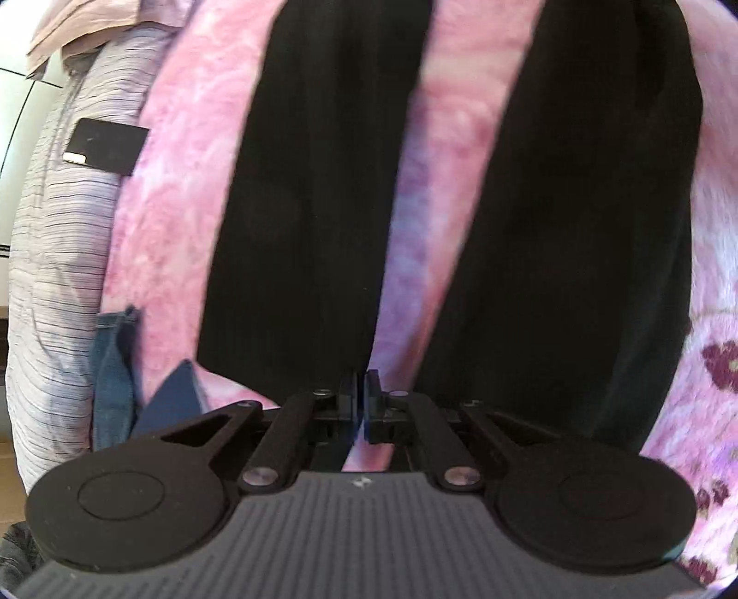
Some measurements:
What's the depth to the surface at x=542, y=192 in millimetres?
160 mm.
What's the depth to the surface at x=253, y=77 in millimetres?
281 mm.
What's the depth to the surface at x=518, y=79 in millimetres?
167 mm.
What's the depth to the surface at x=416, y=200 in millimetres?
203 mm.
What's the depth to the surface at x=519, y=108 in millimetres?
164 mm.
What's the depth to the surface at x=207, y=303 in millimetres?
286 mm.
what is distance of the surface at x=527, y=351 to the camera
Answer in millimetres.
170 mm.
